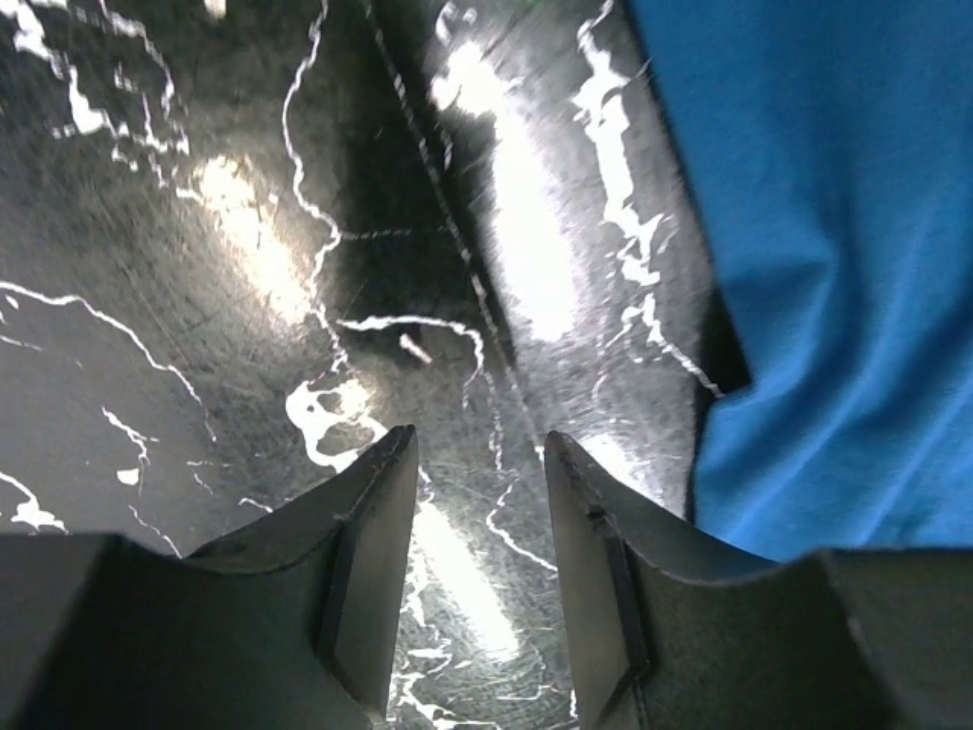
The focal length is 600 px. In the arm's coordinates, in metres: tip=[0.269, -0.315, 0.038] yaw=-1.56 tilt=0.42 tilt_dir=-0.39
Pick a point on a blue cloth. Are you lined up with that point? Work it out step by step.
Blue cloth: pixel (818, 113)
Going straight down, the gripper lands at: (466, 395)
Offset right in the picture ~ 0.076 m
Offset up in the picture ~ 0.077 m
Picture right, in the arm's axes = (cos(yaw), sin(yaw)) = (cos(-1.56), sin(-1.56)) = (0.011, -1.000)
Picture up, in the arm's axes = (-sin(yaw), cos(yaw)) = (1.000, 0.011)
Move = offset right * picture right + offset up * picture up = 0.076 * (0.011, -1.000) + 0.077 * (1.000, 0.011) = (0.078, -0.075) m
Target = tip + move = (0.269, -0.315) + (0.078, -0.075) = (0.347, -0.390) m
Distance to move = sqrt(0.078**2 + (-0.075)**2) = 0.108 m
Lined up (within 0.02 m)? 0.108 >= 0.02, so no
